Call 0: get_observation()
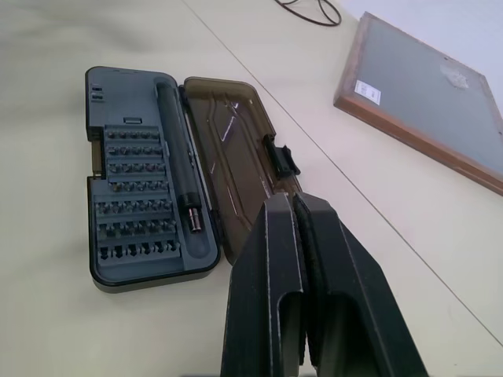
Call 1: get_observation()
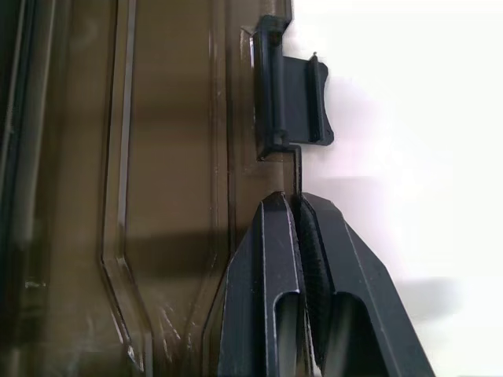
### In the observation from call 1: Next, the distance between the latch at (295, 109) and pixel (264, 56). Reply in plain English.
Estimated: 0.021 meters.

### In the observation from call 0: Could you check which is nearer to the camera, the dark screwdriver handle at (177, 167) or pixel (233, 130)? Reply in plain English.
The dark screwdriver handle at (177, 167) is in front.

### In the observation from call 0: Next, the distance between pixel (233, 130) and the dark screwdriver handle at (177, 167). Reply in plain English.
Around 0.095 meters.

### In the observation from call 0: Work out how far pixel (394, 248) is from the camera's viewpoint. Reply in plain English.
About 0.298 meters.

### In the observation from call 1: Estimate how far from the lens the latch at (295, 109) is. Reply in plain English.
It's 0.105 meters away.

